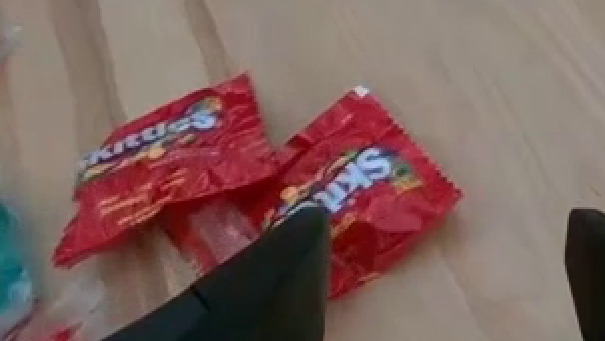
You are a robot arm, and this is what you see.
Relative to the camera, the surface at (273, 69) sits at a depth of 27.2 cm.
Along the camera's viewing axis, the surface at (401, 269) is 22.4 cm out.
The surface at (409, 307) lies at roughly 21.8 cm from the camera.
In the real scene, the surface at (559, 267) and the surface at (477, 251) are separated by 2.8 cm, point to point.
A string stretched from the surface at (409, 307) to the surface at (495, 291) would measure 2.9 cm.
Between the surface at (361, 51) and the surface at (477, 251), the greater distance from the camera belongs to the surface at (361, 51).
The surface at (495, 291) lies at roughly 21.2 cm from the camera.
